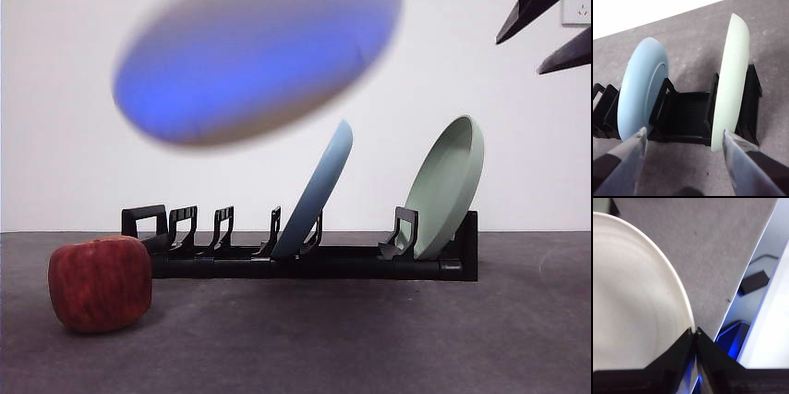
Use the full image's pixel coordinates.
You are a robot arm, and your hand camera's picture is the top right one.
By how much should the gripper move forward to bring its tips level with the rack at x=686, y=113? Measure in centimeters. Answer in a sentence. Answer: The rack at x=686, y=113 is 28 cm ahead.
